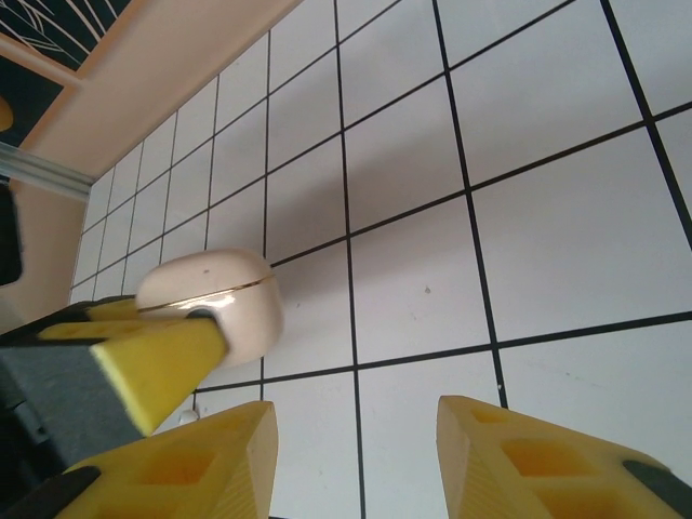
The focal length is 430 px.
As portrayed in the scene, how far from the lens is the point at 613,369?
201 mm

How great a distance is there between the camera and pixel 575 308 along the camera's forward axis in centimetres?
21.8

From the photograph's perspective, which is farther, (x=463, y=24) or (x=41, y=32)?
(x=41, y=32)

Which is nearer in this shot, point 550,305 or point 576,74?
point 550,305

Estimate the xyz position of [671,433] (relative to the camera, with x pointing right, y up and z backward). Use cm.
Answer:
(14.0, -7.3, -18.1)

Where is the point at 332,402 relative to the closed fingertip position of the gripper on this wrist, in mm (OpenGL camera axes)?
(-11, -64, -210)

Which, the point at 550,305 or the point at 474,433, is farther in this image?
the point at 550,305

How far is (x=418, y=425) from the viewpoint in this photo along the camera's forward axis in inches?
10.13

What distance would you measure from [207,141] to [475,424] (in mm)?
527

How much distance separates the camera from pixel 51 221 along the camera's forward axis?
0.792 metres

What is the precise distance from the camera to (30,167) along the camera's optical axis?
2.534 feet

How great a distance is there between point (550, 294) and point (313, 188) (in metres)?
0.219

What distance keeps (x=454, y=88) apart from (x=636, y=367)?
211 mm

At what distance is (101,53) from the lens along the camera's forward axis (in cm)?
57.4

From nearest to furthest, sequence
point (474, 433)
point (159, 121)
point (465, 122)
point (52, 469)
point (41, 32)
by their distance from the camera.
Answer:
point (474, 433), point (52, 469), point (465, 122), point (41, 32), point (159, 121)

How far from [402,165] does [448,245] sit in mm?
77

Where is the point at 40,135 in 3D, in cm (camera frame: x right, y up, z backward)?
(-52.3, 22.0, -72.5)

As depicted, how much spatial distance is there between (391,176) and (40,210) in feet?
2.496

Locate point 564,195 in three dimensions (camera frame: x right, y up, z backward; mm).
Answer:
(122, 38, -235)

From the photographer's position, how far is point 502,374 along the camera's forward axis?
233 mm

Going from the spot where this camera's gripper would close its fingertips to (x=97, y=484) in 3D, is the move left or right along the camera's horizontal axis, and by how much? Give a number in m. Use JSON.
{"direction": "left", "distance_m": 0.037}

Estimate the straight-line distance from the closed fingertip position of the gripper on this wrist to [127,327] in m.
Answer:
0.097

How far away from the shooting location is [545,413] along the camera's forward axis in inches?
8.45

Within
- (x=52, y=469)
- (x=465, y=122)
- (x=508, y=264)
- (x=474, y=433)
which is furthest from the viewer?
(x=465, y=122)

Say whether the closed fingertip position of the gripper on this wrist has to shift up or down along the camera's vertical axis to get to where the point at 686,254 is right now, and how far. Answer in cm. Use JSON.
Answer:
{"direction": "up", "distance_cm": 3.9}

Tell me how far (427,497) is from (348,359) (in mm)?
100

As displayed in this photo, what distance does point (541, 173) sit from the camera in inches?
9.71
